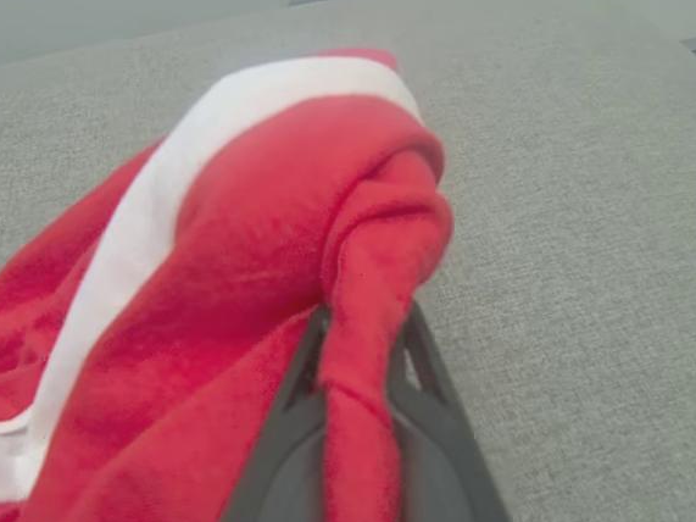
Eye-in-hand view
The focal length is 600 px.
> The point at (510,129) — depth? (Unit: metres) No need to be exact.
Around 0.24 m.
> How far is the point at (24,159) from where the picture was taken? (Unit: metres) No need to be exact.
Around 0.24 m.
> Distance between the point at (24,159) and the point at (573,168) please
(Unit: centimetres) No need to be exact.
Around 22 cm.
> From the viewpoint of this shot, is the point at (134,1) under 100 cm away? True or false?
True.
